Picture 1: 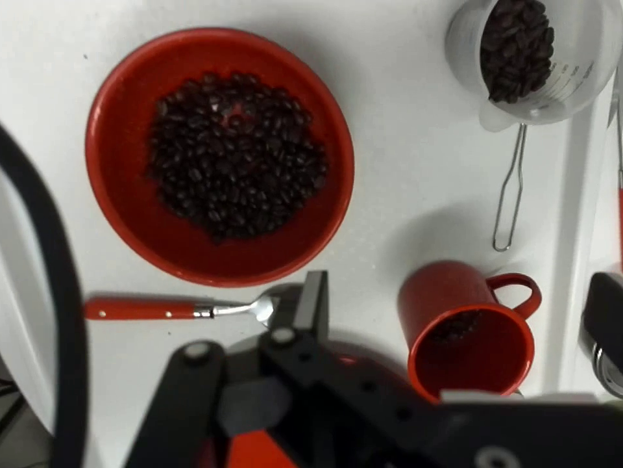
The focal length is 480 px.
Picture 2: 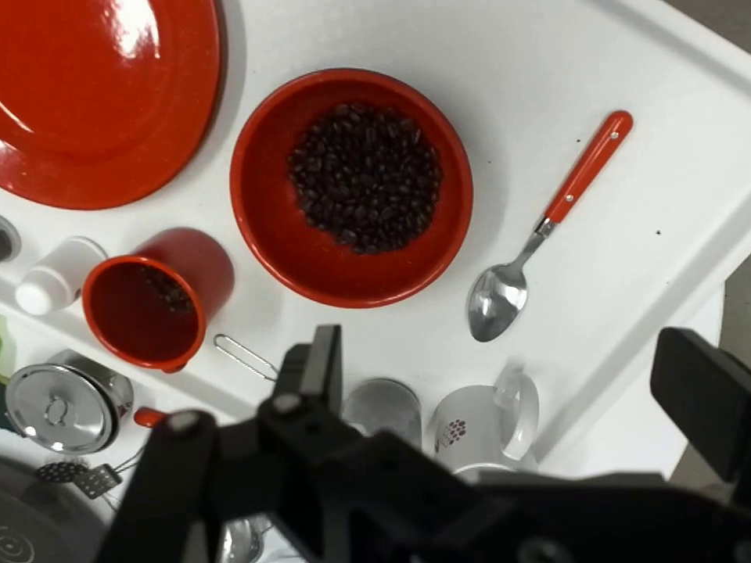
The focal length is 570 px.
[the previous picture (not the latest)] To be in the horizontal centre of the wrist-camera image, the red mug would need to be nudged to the left.
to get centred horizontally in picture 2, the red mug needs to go right.
